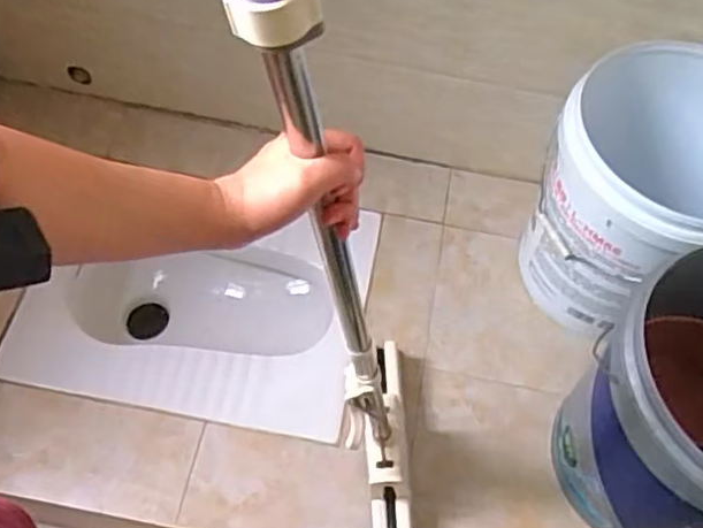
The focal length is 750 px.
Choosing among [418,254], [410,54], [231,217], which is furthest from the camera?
[418,254]

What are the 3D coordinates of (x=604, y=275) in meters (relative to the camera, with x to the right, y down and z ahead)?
(0.345, 0.015, 1.016)

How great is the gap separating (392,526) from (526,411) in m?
0.273

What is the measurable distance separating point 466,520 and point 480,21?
0.689 metres

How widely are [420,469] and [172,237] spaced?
28.76 inches

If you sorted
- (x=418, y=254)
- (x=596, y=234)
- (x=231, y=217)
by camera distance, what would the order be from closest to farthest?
(x=231, y=217) → (x=596, y=234) → (x=418, y=254)

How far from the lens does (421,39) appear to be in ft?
3.508

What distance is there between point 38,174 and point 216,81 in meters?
0.905

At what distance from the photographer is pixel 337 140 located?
1.513 feet

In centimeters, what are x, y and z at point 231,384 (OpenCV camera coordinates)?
(-17.2, 17.3, 108.2)

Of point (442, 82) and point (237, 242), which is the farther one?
point (442, 82)

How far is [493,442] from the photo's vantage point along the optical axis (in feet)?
3.527

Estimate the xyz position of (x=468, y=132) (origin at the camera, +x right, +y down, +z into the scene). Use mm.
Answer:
(191, -213, 1207)

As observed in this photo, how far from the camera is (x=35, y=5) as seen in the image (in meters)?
1.156

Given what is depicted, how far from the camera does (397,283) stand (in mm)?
1199

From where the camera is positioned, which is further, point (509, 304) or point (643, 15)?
point (509, 304)

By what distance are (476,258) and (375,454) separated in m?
0.421

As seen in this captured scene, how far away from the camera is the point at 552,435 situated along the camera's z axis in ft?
3.457

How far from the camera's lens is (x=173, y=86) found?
4.131 feet

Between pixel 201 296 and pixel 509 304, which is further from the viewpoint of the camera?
pixel 201 296

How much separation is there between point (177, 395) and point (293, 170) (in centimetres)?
71.0

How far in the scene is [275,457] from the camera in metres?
1.049

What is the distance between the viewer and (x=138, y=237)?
1.333 feet
